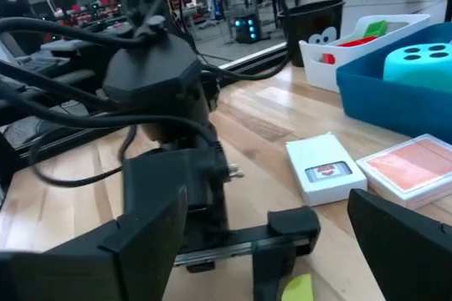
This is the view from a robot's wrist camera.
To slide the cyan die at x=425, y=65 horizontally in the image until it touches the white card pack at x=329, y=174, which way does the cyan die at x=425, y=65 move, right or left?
Left.
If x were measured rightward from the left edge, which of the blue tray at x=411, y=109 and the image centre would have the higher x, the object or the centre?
The object.
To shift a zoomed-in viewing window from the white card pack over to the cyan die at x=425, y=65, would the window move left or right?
Right.
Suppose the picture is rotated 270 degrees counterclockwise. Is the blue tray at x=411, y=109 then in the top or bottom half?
Bottom.
